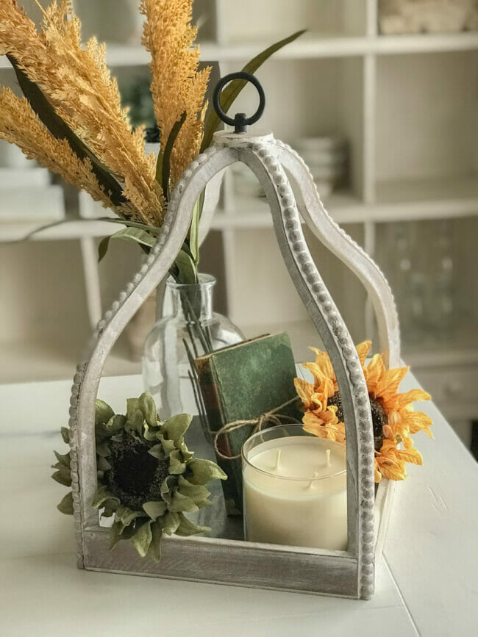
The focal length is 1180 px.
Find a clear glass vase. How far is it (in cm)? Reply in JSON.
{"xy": [179, 340], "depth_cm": 121.6}
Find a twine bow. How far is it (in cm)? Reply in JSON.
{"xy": [257, 424], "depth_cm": 114.8}
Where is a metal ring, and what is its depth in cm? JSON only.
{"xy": [238, 117], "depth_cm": 101.5}
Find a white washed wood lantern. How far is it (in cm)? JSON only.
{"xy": [337, 345], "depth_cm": 100.5}
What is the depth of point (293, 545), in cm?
106.8
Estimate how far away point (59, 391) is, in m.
1.571
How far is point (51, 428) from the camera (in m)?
1.435
